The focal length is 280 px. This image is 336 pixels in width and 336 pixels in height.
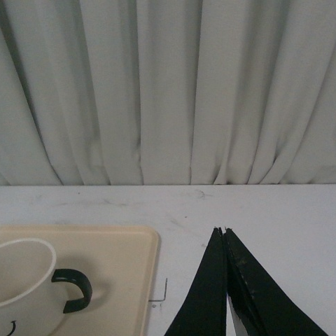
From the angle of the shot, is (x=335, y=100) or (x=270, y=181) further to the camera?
(x=270, y=181)

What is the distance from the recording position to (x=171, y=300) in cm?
36.5

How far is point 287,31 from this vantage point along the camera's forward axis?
0.399m

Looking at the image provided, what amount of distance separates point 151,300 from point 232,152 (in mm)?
307

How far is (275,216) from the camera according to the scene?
0.504m

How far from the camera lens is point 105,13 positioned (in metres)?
0.408

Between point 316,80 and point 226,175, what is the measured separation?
245 millimetres

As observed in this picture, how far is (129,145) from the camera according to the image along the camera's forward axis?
540 millimetres

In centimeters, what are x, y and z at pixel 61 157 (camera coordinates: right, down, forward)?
(-21.1, -2.0, 57.1)

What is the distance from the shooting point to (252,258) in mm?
80

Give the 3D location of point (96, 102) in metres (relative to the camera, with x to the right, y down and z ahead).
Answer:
(-0.121, -0.112, 0.484)

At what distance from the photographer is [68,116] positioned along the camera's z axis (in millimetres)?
495

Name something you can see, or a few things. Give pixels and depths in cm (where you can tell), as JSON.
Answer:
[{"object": "plate", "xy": [118, 259], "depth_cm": 42.9}, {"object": "handle", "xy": [73, 287]}, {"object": "mug", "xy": [7, 287]}]

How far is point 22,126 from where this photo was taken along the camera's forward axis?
526 mm

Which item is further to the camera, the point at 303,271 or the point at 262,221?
the point at 262,221

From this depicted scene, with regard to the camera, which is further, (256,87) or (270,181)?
(270,181)

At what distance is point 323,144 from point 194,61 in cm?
29.3

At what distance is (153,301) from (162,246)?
100 millimetres
